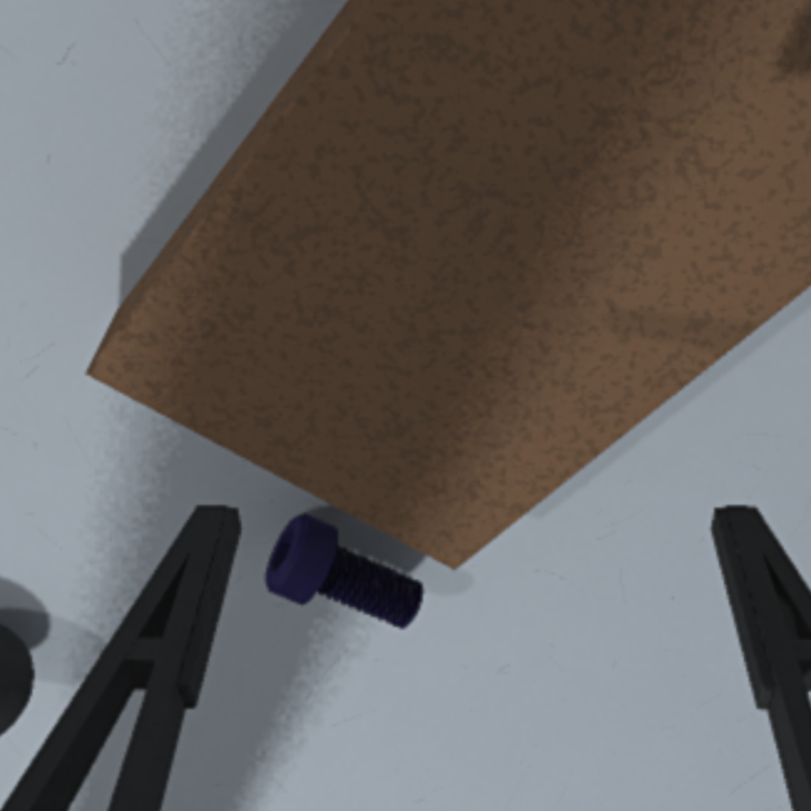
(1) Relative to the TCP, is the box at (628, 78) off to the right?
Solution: Yes
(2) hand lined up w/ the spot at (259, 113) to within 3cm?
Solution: No
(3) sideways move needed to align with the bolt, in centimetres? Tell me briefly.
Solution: 4.0cm left.
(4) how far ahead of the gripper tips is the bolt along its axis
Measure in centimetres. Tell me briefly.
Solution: The bolt: 8.7cm.
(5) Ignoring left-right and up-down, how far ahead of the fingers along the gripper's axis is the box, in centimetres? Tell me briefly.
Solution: 7.0cm.
